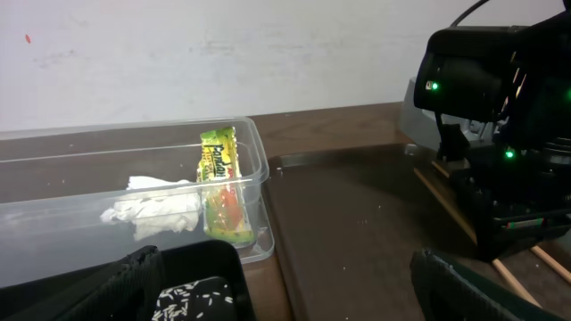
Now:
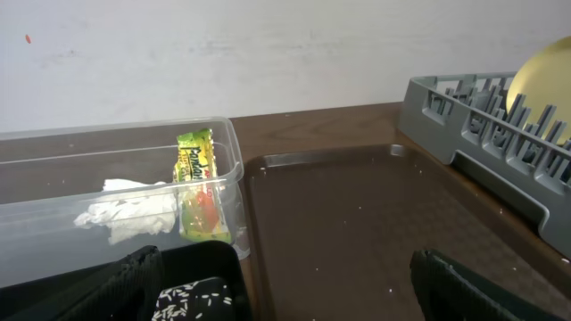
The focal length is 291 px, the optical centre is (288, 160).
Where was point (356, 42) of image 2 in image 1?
[356, 42]
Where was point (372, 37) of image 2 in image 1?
[372, 38]
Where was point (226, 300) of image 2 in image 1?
[227, 299]
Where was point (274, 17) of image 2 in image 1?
[274, 17]
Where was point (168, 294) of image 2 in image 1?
[169, 294]
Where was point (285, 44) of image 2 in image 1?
[284, 44]
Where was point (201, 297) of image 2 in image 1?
[202, 296]
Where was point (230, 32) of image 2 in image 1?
[230, 32]
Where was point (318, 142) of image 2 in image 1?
[318, 142]
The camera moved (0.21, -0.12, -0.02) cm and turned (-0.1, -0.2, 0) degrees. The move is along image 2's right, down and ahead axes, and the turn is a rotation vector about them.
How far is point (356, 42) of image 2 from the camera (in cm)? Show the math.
In image 1: (356, 42)
Lens distortion: small
Corrected for the turn = (356, 42) rotated by (0.1, 0.2, 0) degrees = (357, 41)
Shift in x = 357 − 356 = 1 px, too small to triangulate
Depth ≈ 60.5 cm
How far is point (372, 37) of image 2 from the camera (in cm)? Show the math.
In image 1: (372, 38)
Lens distortion: small
Corrected for the turn = (372, 38) rotated by (0.1, 0.2, 0) degrees = (373, 37)
Shift in x = 373 − 372 = 1 px, too small to triangulate
Depth ≈ 60.9 cm
